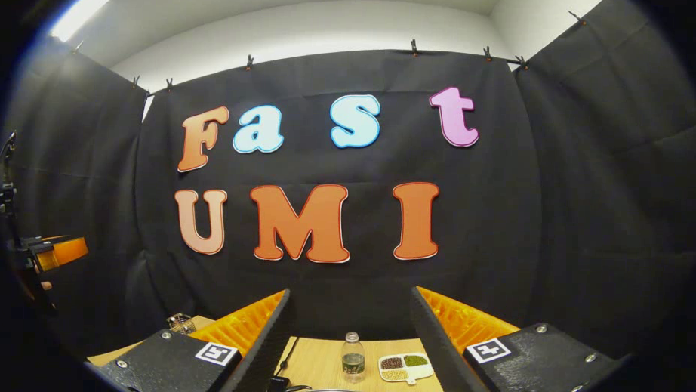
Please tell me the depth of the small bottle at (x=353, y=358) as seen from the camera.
470 mm
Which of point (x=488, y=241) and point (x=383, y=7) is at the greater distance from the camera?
Point (x=383, y=7)
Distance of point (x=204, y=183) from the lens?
847 mm
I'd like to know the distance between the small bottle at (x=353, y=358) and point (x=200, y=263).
742 mm
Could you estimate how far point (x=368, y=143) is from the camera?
835 mm
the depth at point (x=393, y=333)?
771 mm
